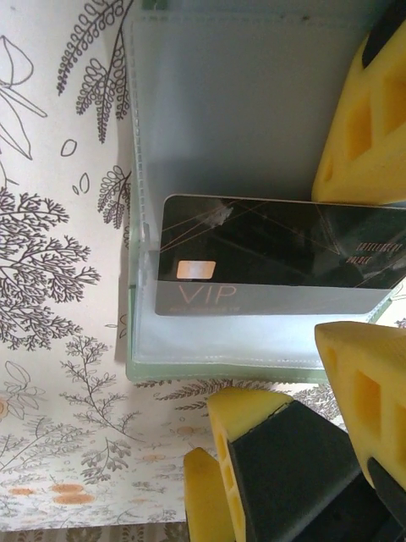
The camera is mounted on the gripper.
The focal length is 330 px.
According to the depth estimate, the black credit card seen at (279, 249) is 9.9 cm from the camera.
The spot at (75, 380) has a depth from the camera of 16.5 cm.
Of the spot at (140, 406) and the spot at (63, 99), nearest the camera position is the spot at (63, 99).
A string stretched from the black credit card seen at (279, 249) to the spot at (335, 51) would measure 5.1 cm.
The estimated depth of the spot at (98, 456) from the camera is 24.3 cm.
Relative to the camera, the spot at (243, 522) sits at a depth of 11.8 cm.
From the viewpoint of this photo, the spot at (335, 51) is 7.2 cm away.
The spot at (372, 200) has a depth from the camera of 8.6 cm.
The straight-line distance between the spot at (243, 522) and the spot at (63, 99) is 14.5 cm.
